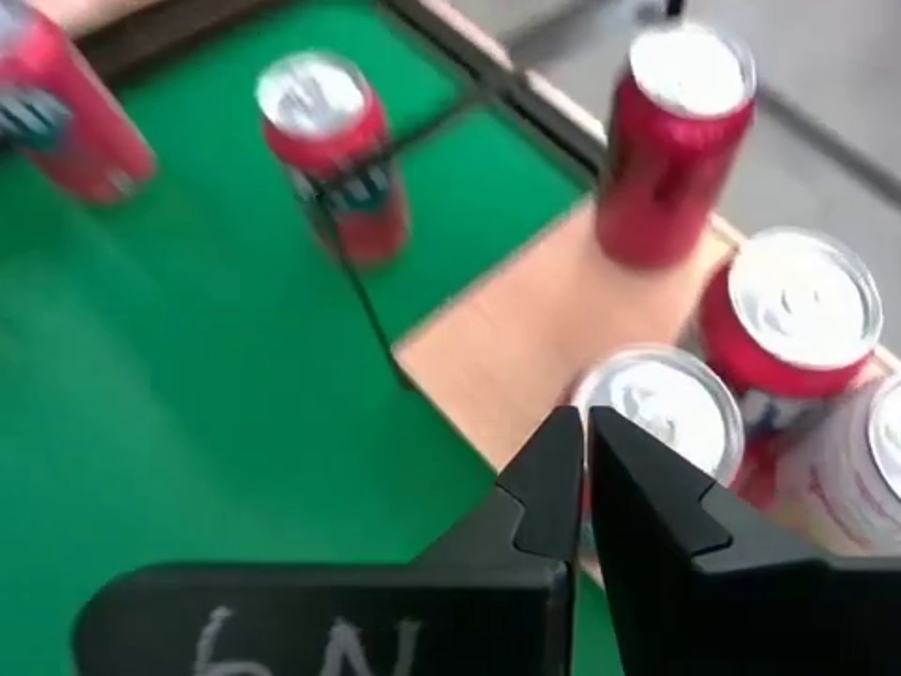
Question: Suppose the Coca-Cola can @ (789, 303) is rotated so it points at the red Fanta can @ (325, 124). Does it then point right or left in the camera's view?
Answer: Left

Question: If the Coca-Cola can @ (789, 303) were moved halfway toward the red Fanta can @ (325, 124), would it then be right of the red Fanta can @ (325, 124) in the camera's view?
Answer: Yes

